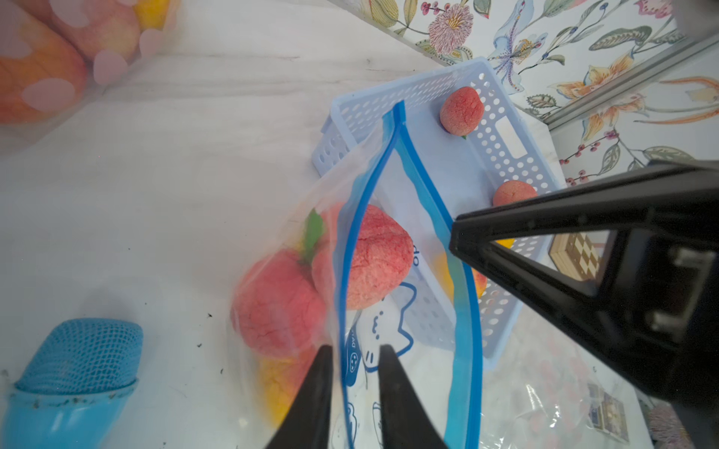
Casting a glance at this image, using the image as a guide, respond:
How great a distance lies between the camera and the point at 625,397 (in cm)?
48.5

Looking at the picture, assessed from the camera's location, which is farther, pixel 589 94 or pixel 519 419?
pixel 589 94

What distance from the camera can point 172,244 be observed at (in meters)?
0.193

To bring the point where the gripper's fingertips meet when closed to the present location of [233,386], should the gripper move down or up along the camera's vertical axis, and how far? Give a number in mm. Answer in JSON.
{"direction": "down", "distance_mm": 67}

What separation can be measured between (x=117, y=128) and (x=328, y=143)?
164 mm

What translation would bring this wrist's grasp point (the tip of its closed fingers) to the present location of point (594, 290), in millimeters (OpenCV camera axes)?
(94, -24, 4)

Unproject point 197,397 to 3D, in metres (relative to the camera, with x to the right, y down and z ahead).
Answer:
(-0.111, 0.117, 0.176)

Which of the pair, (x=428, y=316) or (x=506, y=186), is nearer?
(x=428, y=316)

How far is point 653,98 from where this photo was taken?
57.8 centimetres

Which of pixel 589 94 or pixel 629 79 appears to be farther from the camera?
pixel 589 94

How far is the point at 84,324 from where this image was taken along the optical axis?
137mm

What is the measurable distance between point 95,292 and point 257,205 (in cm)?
11.9

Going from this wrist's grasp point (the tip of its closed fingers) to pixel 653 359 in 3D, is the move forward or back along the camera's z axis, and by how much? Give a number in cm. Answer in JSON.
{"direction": "back", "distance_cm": 1.8}

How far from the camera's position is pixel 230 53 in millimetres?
263

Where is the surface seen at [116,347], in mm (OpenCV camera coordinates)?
(-131, 66, 137)

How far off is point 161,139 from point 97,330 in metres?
0.140

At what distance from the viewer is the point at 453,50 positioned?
0.519m

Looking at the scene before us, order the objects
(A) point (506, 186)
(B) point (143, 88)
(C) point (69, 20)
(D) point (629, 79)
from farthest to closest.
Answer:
(D) point (629, 79), (A) point (506, 186), (B) point (143, 88), (C) point (69, 20)

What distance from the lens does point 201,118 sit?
23.0 cm

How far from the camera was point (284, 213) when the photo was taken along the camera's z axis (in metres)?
0.244

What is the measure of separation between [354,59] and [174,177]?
280mm

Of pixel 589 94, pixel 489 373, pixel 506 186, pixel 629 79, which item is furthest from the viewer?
pixel 589 94

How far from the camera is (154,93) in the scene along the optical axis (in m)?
0.216

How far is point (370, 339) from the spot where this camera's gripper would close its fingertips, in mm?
168

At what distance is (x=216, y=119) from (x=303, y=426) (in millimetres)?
250

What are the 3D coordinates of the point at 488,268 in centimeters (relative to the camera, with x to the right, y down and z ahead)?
(6.1, 2.1, 11.6)

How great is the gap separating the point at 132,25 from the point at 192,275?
0.594 feet
